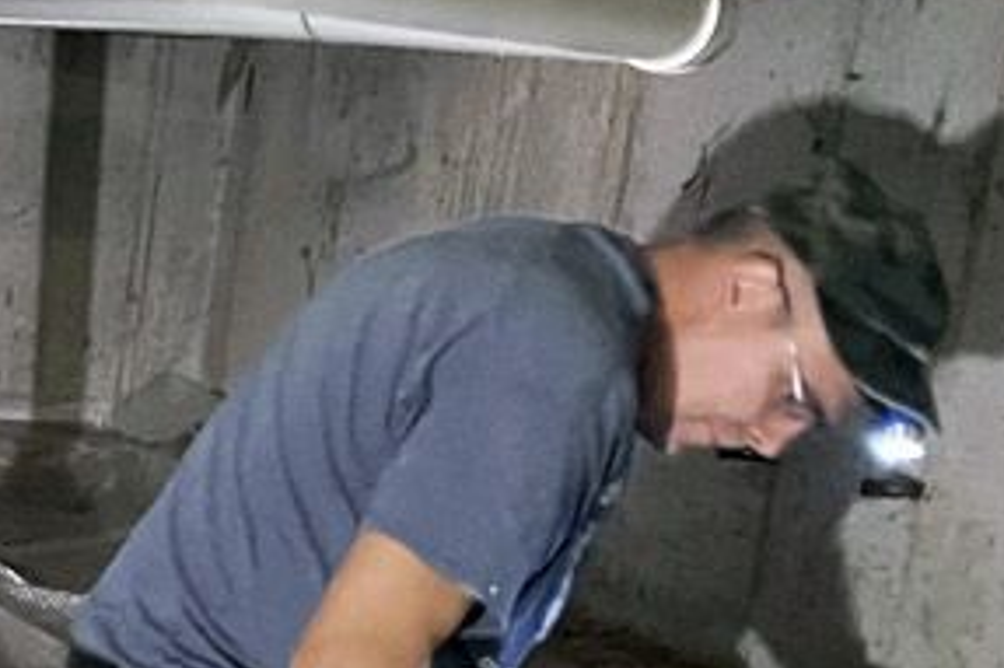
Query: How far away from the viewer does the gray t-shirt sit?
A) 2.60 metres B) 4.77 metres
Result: A
